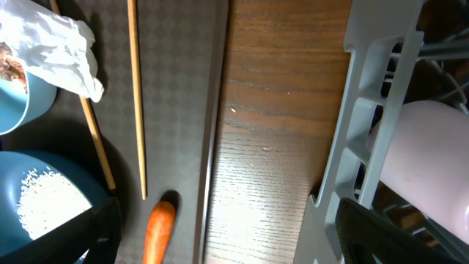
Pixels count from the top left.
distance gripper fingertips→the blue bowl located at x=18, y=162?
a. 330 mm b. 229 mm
a.
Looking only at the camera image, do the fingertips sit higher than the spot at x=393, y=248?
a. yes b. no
a.
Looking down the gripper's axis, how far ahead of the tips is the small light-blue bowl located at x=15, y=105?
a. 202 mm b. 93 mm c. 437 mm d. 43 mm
a.
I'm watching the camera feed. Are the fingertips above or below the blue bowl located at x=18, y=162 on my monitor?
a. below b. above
a.
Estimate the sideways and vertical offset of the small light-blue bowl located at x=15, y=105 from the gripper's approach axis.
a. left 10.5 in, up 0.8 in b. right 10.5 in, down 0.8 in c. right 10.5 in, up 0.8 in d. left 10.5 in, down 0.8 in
d.
